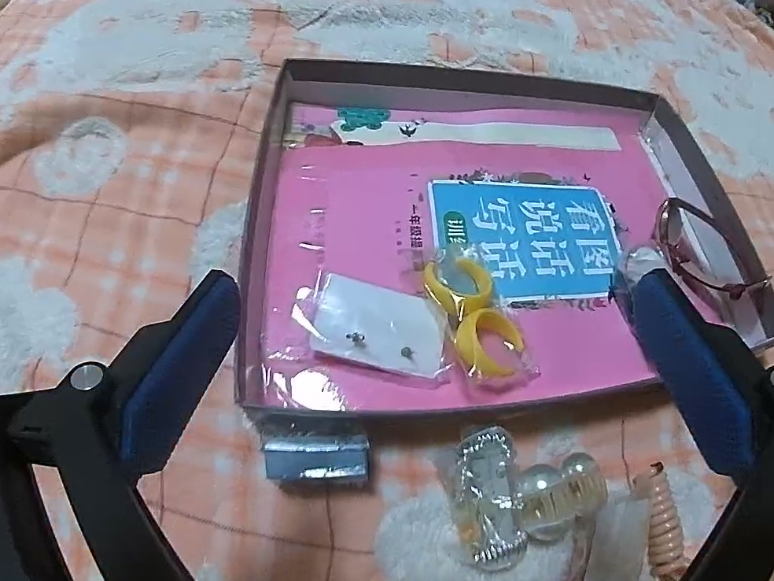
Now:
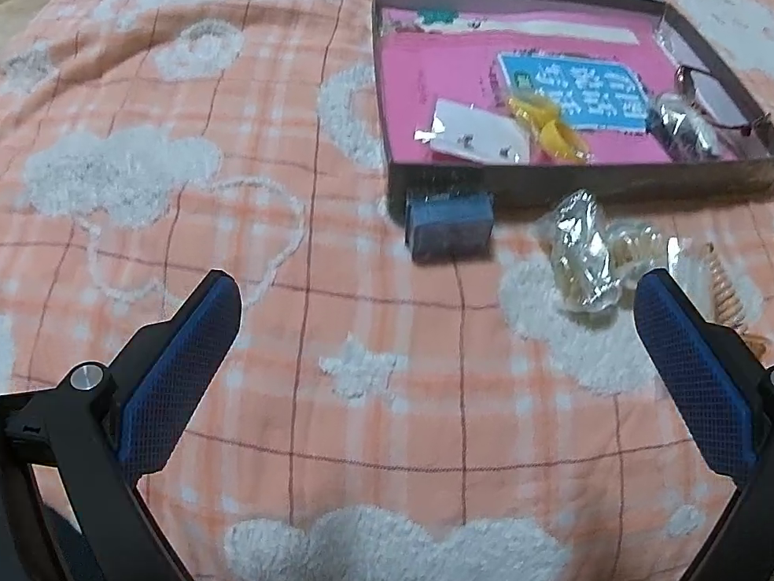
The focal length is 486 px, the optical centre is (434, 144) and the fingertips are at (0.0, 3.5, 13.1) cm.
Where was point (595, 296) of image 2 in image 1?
[494, 554]
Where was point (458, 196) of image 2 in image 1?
[325, 442]
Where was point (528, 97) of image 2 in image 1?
[455, 260]
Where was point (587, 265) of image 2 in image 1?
[489, 516]
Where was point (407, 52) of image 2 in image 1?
[313, 176]
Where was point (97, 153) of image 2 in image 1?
out of view
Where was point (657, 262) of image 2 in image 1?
[583, 509]
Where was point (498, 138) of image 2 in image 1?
[402, 332]
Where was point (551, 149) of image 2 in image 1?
[467, 357]
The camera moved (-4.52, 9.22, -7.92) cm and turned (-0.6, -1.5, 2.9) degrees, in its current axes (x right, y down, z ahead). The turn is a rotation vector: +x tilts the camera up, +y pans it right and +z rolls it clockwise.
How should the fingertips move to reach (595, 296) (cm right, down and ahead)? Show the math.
Match in image 1: (494, 554)
Lens distortion: too large to triangulate
Depth by eye ≈ 22.9 cm
Right of the camera ≈ 8.2 cm
Down from the camera ≈ 7.7 cm
Offset = (right, down, depth) − fingertips = (8.2, 7.7, 22.9) − (0.0, 3.5, 13.1) = (8.2, 4.2, 9.8) cm
Between the fingers? no
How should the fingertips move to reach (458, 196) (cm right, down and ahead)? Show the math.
Match in image 1: (325, 442)
Lens distortion: too large to triangulate
Depth by eye ≈ 24.5 cm
Right of the camera = (x − centre x) × depth ÷ focal length = (458 − 434) × 24.5 ÷ 486 = 1.2 cm
Down from the camera = (y − centre y) × depth ÷ focal length = (196 − 144) × 24.5 ÷ 486 = 2.6 cm
Offset = (right, down, depth) − fingertips = (1.2, 2.6, 24.5) − (0.0, 3.5, 13.1) = (1.2, -0.9, 11.4) cm
Between the fingers? no
